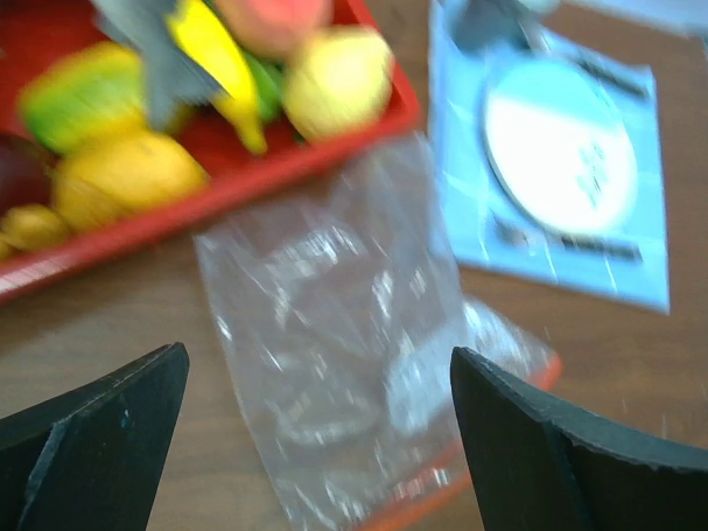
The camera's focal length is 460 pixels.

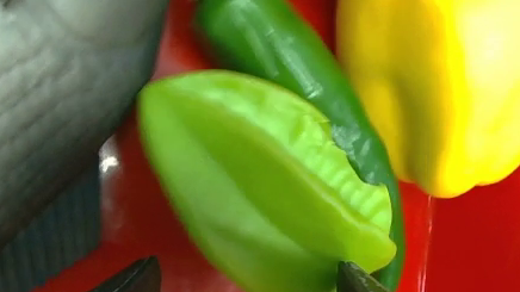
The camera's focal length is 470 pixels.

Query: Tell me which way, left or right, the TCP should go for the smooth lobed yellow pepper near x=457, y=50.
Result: right
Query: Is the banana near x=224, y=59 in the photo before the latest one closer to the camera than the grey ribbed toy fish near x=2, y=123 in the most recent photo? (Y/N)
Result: N.
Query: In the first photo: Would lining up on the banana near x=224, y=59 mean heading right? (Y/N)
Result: N.
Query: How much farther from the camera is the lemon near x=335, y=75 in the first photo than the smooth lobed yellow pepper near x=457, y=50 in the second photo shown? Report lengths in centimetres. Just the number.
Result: 17.2
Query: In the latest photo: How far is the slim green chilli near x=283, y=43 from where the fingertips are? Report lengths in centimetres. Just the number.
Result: 7.3
